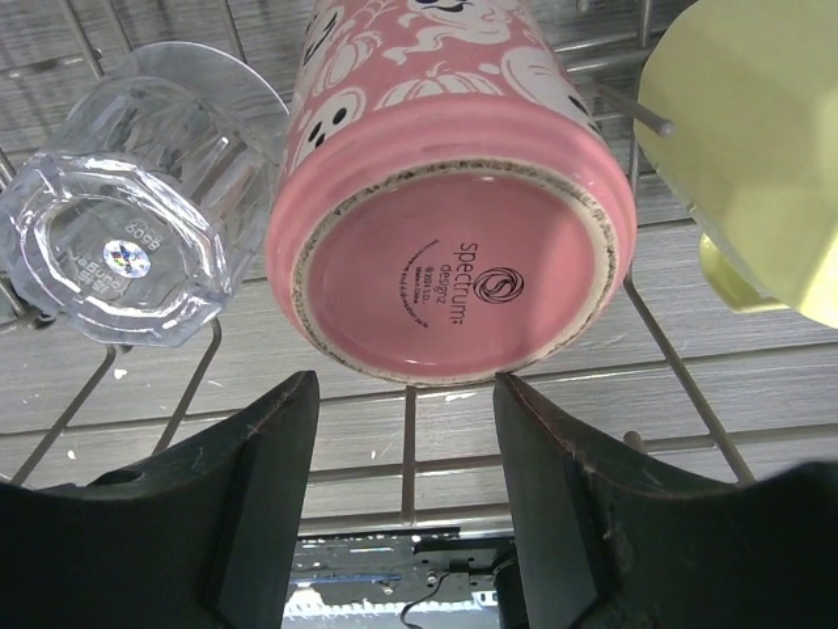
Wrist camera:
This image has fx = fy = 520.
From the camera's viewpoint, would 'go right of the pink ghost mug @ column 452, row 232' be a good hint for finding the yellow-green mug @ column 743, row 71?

yes

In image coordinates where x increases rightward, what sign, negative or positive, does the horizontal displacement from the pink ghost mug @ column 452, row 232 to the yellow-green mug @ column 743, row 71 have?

positive

